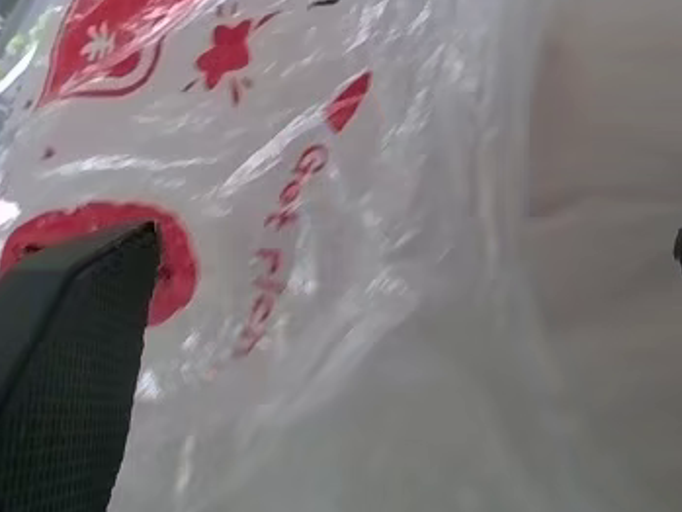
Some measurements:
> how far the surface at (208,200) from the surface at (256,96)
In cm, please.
2.4 cm.
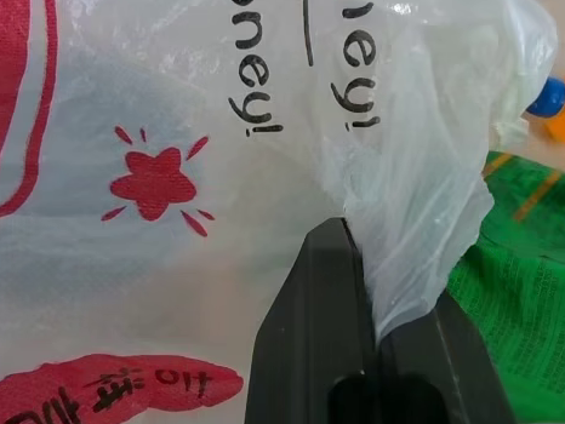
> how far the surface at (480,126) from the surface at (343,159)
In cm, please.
2.5 cm.
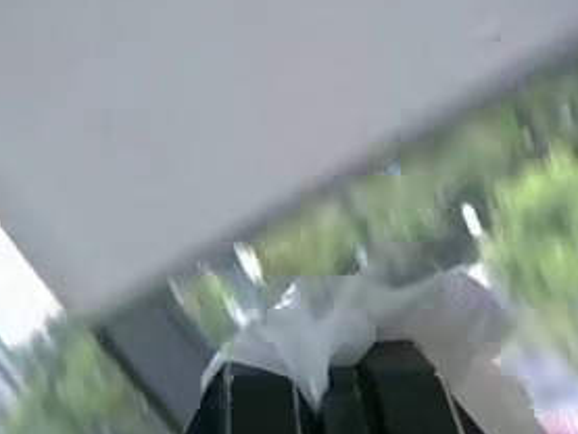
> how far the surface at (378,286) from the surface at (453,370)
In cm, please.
1.5 cm.
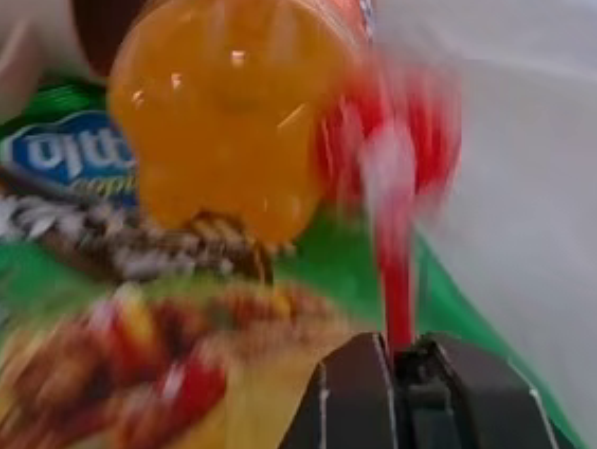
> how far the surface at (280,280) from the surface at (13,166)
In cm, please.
7.5 cm.
